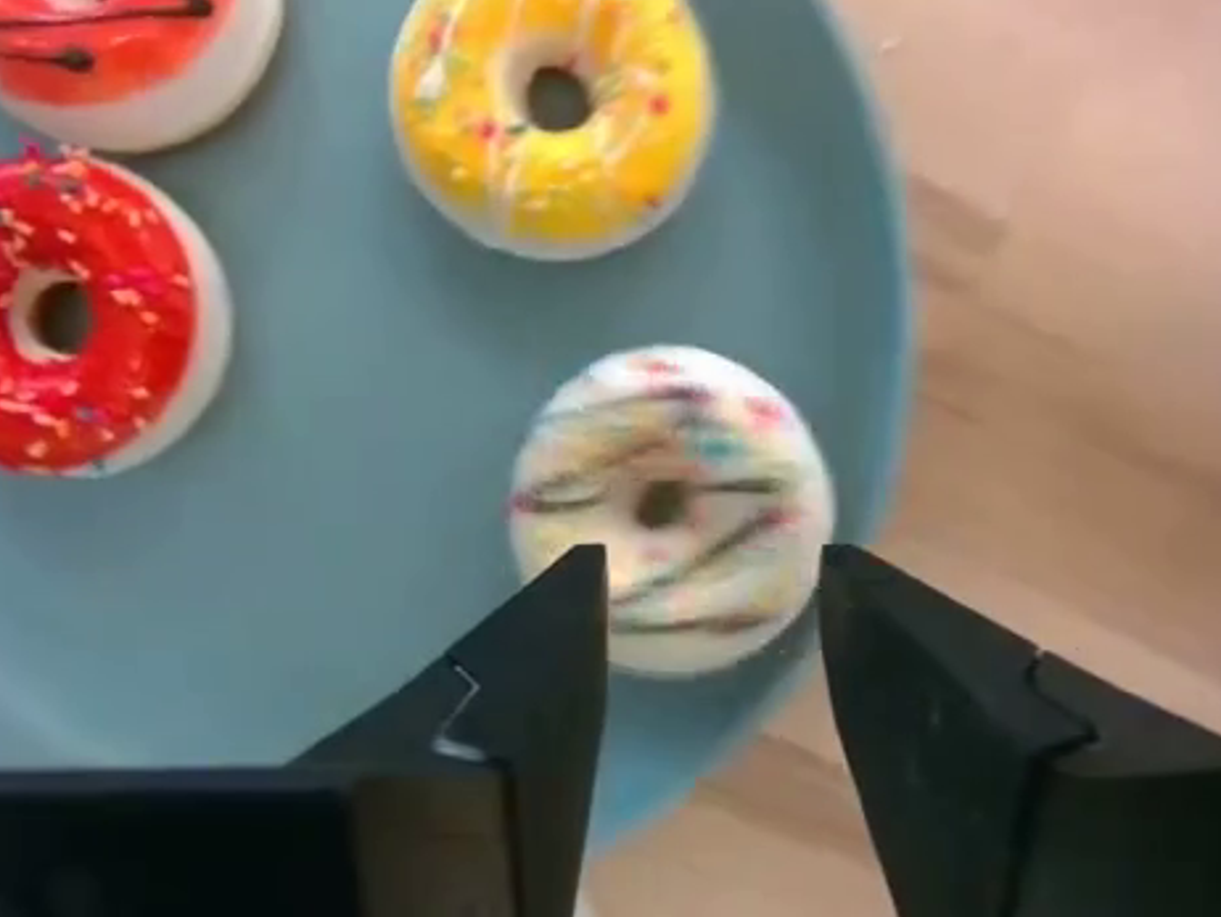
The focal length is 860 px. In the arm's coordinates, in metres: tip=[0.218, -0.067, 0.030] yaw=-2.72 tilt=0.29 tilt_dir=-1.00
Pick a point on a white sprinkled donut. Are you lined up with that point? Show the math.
White sprinkled donut: at (667, 498)
Going straight down, the gripper lands at: (724, 560)
Offset right in the image ≈ -0.008 m
Offset up in the image ≈ 0.009 m
Image right, in the arm's axes = (cos(yaw), sin(yaw)) = (cos(-2.72), sin(-2.72)) = (-0.912, -0.409)
Image up, in the arm's axes = (-sin(yaw), cos(yaw)) = (0.409, -0.912)
Move = offset right × image right + offset up × image up = -0.008 × (-0.912, -0.409) + 0.009 × (0.409, -0.912) = (0.011, -0.005) m
Goal = tip + move = (0.218, -0.067) + (0.011, -0.005) = (0.229, -0.072) m
Length of the move = √(0.011² + (-0.005)²) = 0.012 m
Lined up (within 0.02 m)? 0.012 < 0.02, so yes
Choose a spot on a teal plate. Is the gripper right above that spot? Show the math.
Teal plate: at (336, 424)
Going straight down, the gripper lands at: (724, 560)
Offset right in the image ≈ -0.066 m
Offset up in the image ≈ 0.020 m
Image right, in the arm's axes = (cos(yaw), sin(yaw)) = (cos(-2.72), sin(-2.72)) = (-0.912, -0.409)
Image up, in the arm's axes = (-sin(yaw), cos(yaw)) = (0.409, -0.912)
Move = offset right × image right + offset up × image up = -0.066 × (-0.912, -0.409) + 0.020 × (0.409, -0.912) = (0.068, 0.009) m
Goal = tip + move = (0.218, -0.067) + (0.068, 0.009) = (0.286, -0.058) m
Length of the move = √(0.068² + 0.009²) = 0.069 m
Lined up (within 0.02 m)? 0.069 ≥ 0.02, so no
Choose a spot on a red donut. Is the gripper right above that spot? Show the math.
Red donut: at (51, 305)
Going straight down, the gripper lands at: (724, 560)
Offset right in the image ≈ -0.105 m
Offset up in the image ≈ 0.039 m
Image right, in the arm's axes = (cos(yaw), sin(yaw)) = (cos(-2.72), sin(-2.72)) = (-0.912, -0.409)
Image up, in the arm's axes = (-sin(yaw), cos(yaw)) = (0.409, -0.912)
Move = offset right × image right + offset up × image up = -0.105 × (-0.912, -0.409) + 0.039 × (0.409, -0.912) = (0.112, 0.007) m
Goal = tip + move = (0.218, -0.067) + (0.112, 0.007) = (0.330, -0.060) m
Length of the move = √(0.112² + 0.007²) = 0.112 m
Lined up (within 0.02 m)? 0.112 ≥ 0.02, so no
